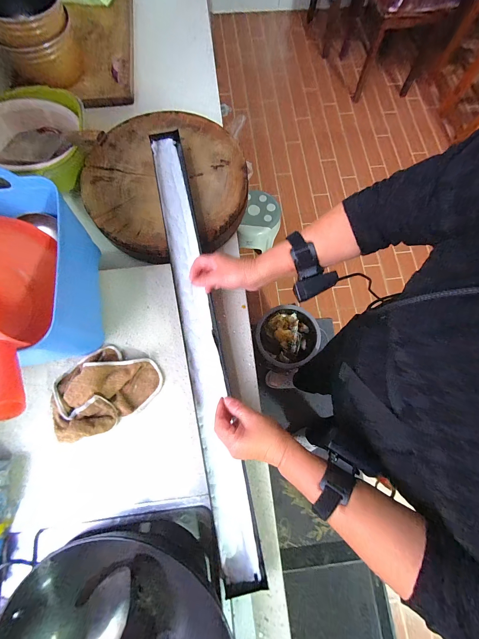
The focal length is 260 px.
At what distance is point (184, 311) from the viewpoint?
539 millimetres

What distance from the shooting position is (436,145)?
171.1 centimetres

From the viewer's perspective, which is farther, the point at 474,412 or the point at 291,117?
the point at 291,117

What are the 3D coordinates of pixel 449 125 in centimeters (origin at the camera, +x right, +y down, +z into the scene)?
(139.6, -129.3, 172.4)

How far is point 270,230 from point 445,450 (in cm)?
114.4

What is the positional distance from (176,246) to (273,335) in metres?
0.64

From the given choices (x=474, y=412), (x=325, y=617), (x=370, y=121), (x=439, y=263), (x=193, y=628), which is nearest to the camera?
(x=474, y=412)

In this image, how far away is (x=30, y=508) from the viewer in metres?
0.47

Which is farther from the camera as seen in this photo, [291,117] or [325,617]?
[291,117]

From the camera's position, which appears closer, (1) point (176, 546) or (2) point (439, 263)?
(2) point (439, 263)

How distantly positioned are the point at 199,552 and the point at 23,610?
27.6cm

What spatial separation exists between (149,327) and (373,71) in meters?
2.29

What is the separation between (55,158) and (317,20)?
7.985ft

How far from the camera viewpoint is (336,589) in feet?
4.14

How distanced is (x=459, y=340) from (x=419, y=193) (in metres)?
0.16

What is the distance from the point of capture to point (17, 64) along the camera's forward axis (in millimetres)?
700

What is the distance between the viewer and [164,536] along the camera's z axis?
46.4cm

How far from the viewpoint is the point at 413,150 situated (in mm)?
1705

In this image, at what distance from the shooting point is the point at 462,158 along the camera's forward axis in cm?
22.6

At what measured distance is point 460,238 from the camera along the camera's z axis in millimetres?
207

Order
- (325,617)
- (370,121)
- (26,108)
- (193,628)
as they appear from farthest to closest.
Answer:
(370,121) > (325,617) > (26,108) > (193,628)

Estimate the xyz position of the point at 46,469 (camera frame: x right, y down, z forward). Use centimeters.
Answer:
(-37.3, 29.0, 50.0)

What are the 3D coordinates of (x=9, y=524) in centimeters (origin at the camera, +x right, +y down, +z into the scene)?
(-40.2, 35.9, 45.3)
